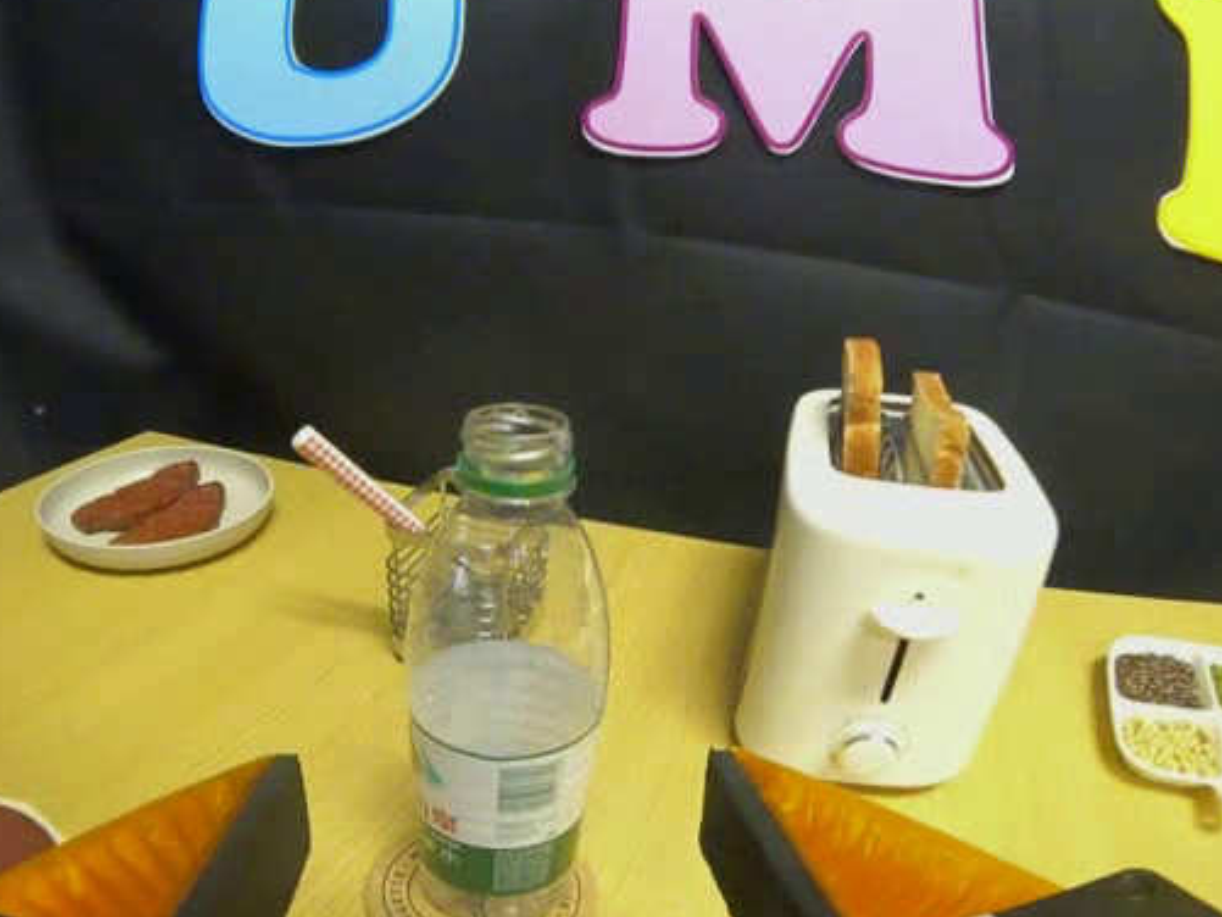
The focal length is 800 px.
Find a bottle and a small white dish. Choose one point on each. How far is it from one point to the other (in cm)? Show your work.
Bottle: pixel (506, 623), depth: about 18.9 cm
Small white dish: pixel (247, 513), depth: about 61.3 cm
Difference across the image: about 21.1 cm
Depth difference = 61.3 - 18.9 = 42.4 cm
Distance = sqrt(difference across the image^2 + depth difference^2) = sqrt(21.1^2 + 42.4^2) = 47.4 cm
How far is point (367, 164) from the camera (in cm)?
65.8
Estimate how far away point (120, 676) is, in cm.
40.8
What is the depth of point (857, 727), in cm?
29.3
